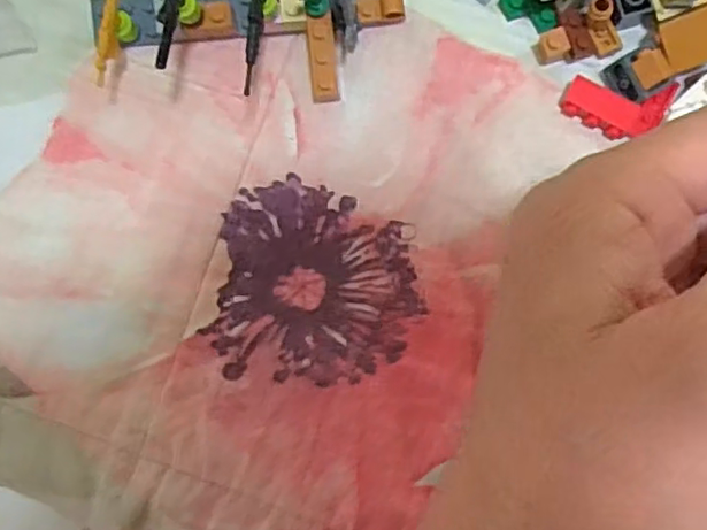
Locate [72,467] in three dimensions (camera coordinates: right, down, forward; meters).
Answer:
(-0.092, 0.067, 0.243)

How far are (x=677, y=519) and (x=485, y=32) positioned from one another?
181 mm

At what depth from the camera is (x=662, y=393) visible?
0.110 m

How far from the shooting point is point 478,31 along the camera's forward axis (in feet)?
0.811

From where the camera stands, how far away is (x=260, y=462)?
0.237 m

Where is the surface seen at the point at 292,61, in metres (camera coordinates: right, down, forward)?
(-0.020, -0.068, 0.249)

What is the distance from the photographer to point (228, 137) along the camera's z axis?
9.76 inches

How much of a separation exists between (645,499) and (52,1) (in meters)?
0.241

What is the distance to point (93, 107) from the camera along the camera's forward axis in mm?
251

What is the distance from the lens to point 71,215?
24.5cm

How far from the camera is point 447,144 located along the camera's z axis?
24.2 centimetres

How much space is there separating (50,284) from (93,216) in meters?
0.026

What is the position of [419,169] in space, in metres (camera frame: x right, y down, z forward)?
(0.022, -0.032, 0.244)

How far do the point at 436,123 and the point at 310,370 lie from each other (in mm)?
92

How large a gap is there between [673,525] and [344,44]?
0.614 feet

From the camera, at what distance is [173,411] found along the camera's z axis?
0.242 meters

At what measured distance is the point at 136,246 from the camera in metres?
0.243

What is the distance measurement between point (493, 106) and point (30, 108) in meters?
0.155
